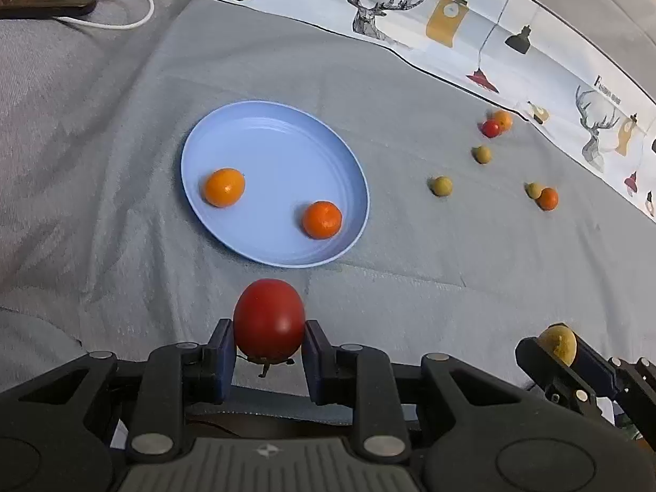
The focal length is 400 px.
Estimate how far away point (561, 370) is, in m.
0.139
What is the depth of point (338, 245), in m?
0.373
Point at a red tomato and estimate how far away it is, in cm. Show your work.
Location: (269, 318)
Opposite edges: (233, 321), (304, 321)
Size in the image = 304 - 233 = 71 px
Physical size ≈ 2.5 cm
Distance = focal length * physical size / size in the image = 400 * 2.5 / 71 = 14.1 cm
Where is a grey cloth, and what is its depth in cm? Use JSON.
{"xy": [20, 157], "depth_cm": 20.3}
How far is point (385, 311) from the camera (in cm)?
37.2
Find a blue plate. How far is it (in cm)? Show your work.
Location: (292, 160)
Opposite edges: (186, 140), (363, 229)
Size in the image = sqrt((363 - 186)^2 + (229 - 140)^2) = 198 px
Physical size ≈ 19.2 cm
Distance = focal length * physical size / size in the image = 400 * 19.2 / 198 = 38.8 cm
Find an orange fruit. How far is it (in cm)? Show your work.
Location: (322, 217)
Opposite edges: (301, 220), (341, 220)
Size in the image = 341 - 301 = 40 px
Physical size ≈ 3.8 cm
Distance = focal length * physical size / size in the image = 400 * 3.8 / 40 = 38.0 cm
